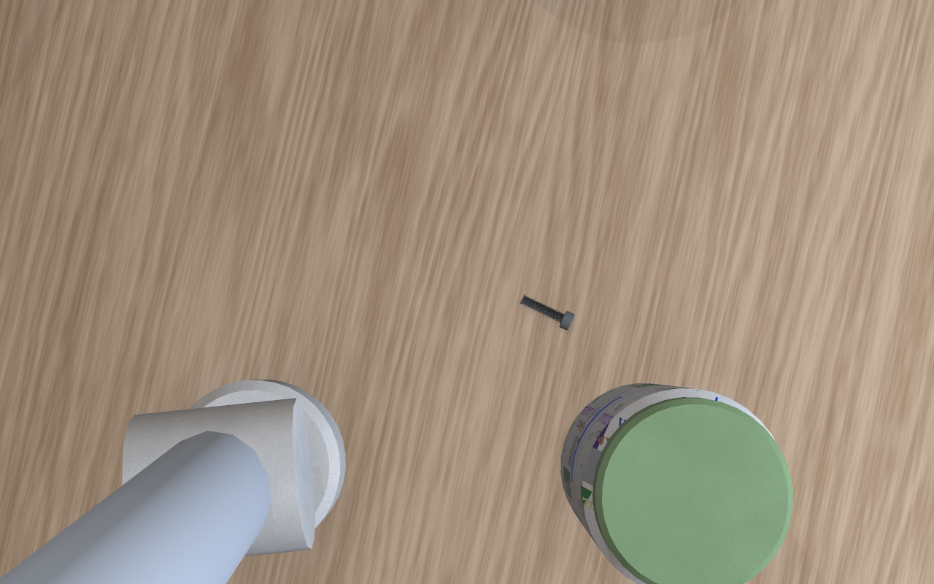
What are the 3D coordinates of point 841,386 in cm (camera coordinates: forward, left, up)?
(61.6, -16.0, -4.0)

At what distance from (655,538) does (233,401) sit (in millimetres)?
195

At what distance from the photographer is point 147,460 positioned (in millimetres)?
489

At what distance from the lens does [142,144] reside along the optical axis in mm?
622

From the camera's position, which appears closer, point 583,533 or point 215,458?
point 215,458

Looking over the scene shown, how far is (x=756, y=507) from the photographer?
0.469 meters

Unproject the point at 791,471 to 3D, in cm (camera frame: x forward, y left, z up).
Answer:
(61.4, -13.8, -7.7)

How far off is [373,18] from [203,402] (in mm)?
181

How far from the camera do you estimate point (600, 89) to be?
62.2cm

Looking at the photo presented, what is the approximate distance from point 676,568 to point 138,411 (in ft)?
0.848

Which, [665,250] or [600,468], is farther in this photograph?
[665,250]

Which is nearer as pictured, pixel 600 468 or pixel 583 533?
pixel 600 468

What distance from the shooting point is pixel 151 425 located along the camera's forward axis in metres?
0.500

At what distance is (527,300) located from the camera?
0.613 metres

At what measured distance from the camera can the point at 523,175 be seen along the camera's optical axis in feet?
2.036

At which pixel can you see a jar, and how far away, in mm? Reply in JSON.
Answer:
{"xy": [677, 485], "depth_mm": 470}

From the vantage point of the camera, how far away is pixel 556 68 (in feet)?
2.044

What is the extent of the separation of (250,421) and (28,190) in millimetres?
190
